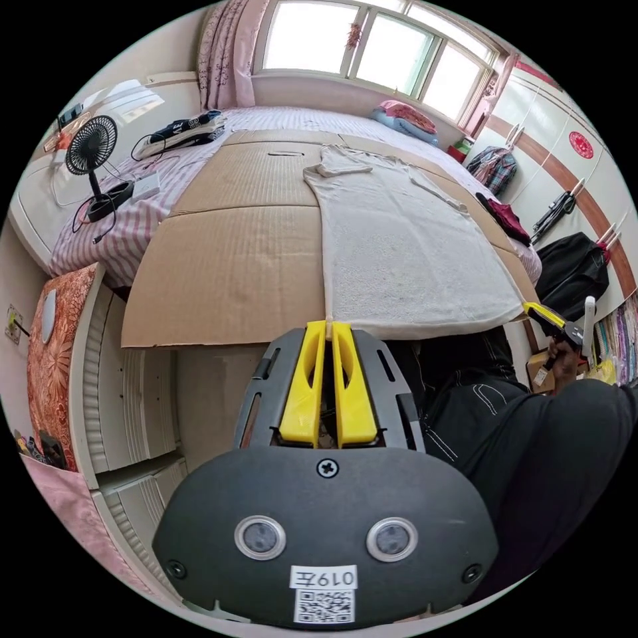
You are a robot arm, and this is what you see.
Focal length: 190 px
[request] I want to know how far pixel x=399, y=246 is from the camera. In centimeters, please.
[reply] 44.9
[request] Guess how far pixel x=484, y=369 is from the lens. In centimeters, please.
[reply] 44.5
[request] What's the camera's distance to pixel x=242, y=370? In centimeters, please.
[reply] 115.1
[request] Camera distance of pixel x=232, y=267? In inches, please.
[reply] 13.7
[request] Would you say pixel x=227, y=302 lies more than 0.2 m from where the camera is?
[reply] yes
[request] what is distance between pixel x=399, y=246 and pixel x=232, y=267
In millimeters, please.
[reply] 413
